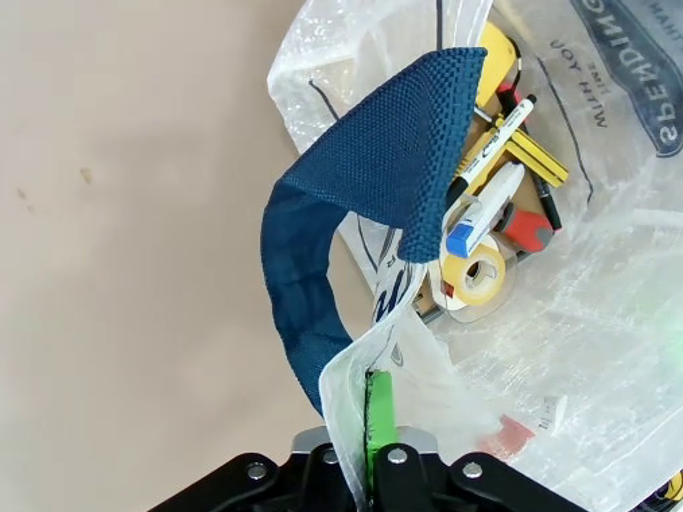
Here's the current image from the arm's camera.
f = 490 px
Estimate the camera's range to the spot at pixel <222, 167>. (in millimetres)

About 348 mm.

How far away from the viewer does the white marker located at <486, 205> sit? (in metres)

About 0.329 m.

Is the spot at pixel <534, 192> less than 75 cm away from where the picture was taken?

Yes.

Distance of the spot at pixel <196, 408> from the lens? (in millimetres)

About 382 mm.

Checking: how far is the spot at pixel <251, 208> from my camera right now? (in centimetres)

About 35.9 cm.

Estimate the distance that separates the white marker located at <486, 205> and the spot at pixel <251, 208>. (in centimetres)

About 17.1 cm.

